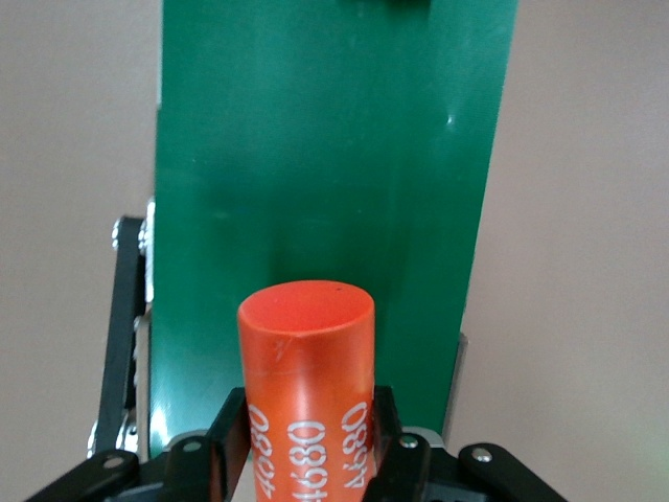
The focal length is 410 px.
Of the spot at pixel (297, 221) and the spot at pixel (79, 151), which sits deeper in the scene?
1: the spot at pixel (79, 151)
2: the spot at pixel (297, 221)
1

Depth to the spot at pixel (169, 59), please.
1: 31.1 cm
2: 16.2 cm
2

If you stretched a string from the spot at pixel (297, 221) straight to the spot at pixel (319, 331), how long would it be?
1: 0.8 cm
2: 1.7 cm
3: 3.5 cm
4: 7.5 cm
4

